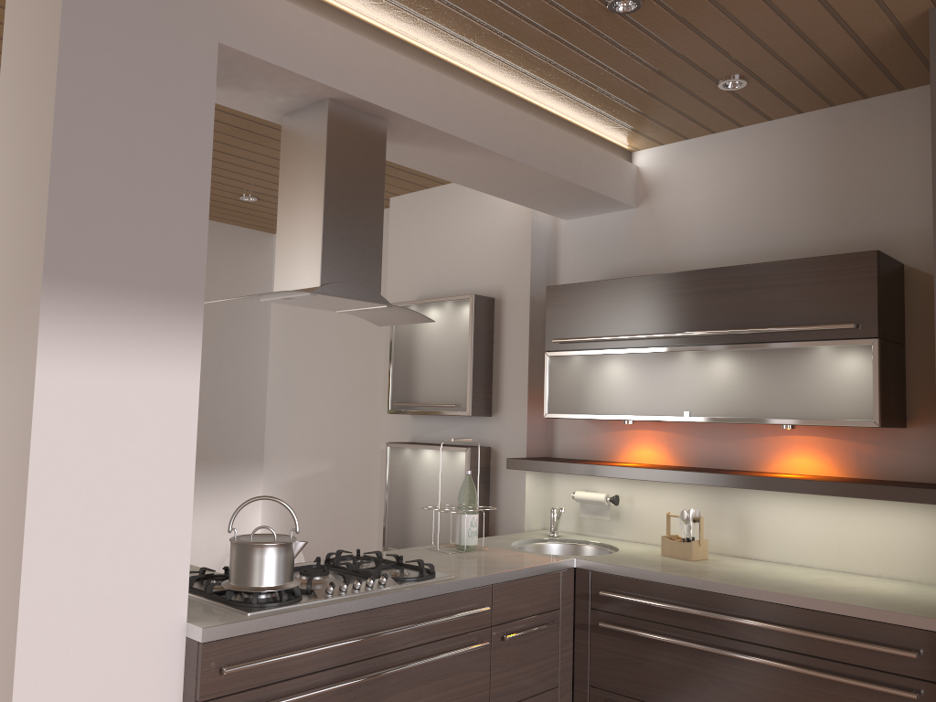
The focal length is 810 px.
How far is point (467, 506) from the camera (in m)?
3.248
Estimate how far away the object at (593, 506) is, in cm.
371.0
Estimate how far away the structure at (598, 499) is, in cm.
372.1
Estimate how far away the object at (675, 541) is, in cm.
327.7
